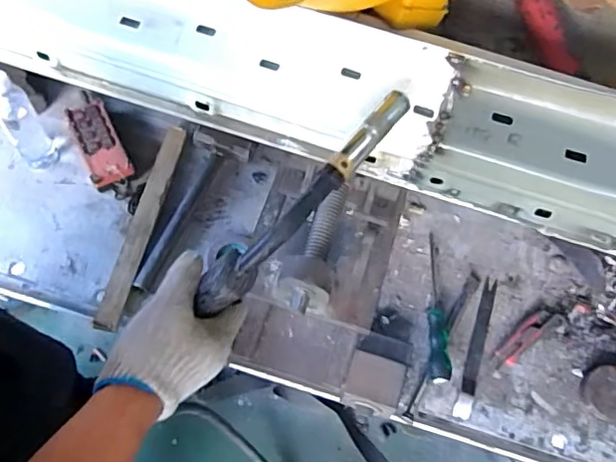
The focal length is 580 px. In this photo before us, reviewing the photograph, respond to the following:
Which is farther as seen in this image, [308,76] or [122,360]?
[308,76]

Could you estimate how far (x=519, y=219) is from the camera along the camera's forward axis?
62.2cm

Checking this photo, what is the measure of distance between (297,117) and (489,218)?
56.3 cm

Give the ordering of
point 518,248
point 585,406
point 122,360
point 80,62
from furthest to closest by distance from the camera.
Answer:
1. point 518,248
2. point 585,406
3. point 80,62
4. point 122,360

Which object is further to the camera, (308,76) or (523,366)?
(523,366)

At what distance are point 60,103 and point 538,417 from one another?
975 millimetres

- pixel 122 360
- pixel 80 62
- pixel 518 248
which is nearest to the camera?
pixel 122 360

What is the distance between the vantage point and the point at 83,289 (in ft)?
3.08

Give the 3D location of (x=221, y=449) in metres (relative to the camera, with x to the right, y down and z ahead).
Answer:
(-0.196, 0.496, 1.328)

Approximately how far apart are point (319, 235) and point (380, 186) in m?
0.12

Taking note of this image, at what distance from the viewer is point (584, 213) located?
571 mm

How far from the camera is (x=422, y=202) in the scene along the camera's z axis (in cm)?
102.8

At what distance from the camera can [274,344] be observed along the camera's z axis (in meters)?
0.88

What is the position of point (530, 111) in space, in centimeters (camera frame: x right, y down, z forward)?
(21.1, -11.3, 55.1)

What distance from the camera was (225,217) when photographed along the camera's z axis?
3.292 ft

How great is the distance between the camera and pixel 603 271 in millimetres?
996

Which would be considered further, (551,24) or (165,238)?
(165,238)

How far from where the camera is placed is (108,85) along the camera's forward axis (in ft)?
2.16

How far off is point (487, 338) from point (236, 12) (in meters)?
0.64

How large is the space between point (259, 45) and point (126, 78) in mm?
154

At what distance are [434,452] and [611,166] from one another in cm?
100.4

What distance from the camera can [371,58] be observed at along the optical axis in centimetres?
56.5

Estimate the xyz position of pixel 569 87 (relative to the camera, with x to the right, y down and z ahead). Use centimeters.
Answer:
(24.5, -13.5, 54.4)
